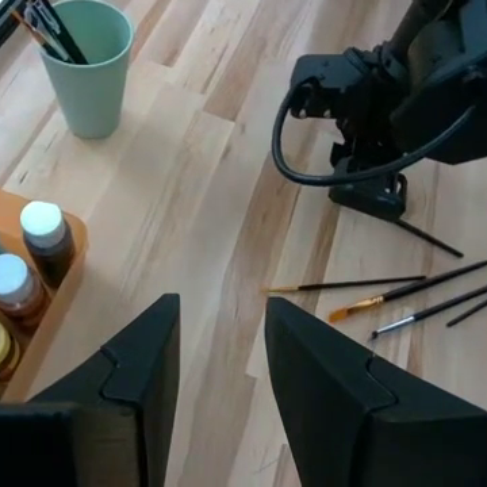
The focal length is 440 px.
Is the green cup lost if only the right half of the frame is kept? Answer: Yes.
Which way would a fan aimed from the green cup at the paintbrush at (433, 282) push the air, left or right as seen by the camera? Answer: Right.
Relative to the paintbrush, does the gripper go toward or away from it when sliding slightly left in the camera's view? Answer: Away from.
